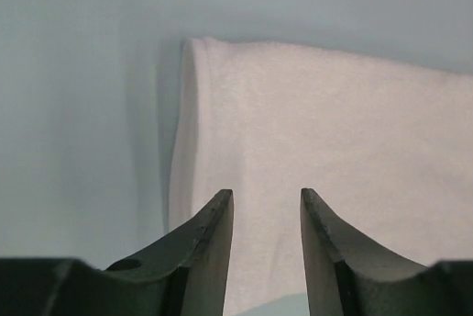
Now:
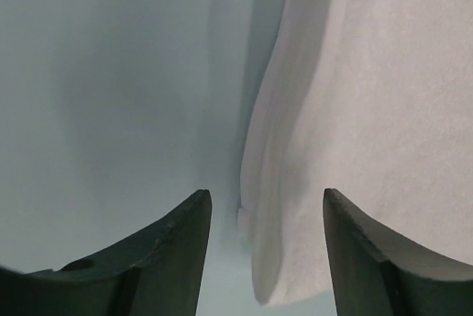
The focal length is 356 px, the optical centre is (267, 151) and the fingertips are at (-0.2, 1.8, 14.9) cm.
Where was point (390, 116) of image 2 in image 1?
[269, 160]
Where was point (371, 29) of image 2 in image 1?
[234, 106]
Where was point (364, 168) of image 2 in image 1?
[261, 202]
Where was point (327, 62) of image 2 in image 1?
[204, 132]
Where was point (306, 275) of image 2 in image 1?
[231, 292]
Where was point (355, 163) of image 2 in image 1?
[252, 200]
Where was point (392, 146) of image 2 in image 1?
[279, 182]
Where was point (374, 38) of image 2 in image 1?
[238, 111]
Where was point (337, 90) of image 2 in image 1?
[221, 149]
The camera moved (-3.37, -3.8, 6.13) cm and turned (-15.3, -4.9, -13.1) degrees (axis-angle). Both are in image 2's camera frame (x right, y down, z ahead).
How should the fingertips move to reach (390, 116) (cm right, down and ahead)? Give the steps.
Match in image 1: (269, 160)
Lens distortion: small
With the camera's turn undone = (269, 160) rotated by (15.3, 4.9, 13.1) degrees = (309, 68)
Shift in x = 309 - 390 = -81 px
Pixels from centre = 309 - 267 = 42 px
Depth = (focal length * move right - pixels from centre * move ahead) / shift = (356 * (-3.37) - 42 * 6.13) / (-81) = (-1199.72 - 257.46) / (-81) = -1457.18 / (-81) = 18.0 cm
Right of the camera = (x - centre x) * depth / focal length = (390 - 267) * 18.0 / 356 = 6.2 cm
Down from the camera = (y - centre y) * depth / focal length = (116 - 151) * 18.0 / 356 = -1.8 cm
From the fingertips = (right, down, depth) - fingertips = (6.2, -1.8, 18.0) - (-0.2, 1.8, 14.9) = (6.4, -3.6, 3.1) cm
Between the fingers? no
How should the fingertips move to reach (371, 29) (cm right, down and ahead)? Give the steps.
Match in image 1: (234, 106)
Lens distortion: small
With the camera's turn undone = (234, 106) rotated by (15.3, 4.9, 13.1) degrees = (286, 1)
Shift in x = 286 - 371 = -85 px
Pixels from centre = 286 - 267 = 19 px
Depth = (focal length * move right - pixels from centre * move ahead) / shift = (356 * (-3.37) - 19 * 6.13) / (-85) = (-1199.72 - 116.47) / (-85) = -1316.19 / (-85) = 15.5 cm
Right of the camera = (x - centre x) * depth / focal length = (371 - 267) * 15.5 / 356 = 4.5 cm
Down from the camera = (y - centre y) * depth / focal length = (29 - 151) * 15.5 / 356 = -5.3 cm
From the fingertips = (right, down, depth) - fingertips = (4.5, -5.3, 15.5) - (-0.2, 1.8, 14.9) = (4.7, -7.1, 0.6) cm
Between the fingers? no
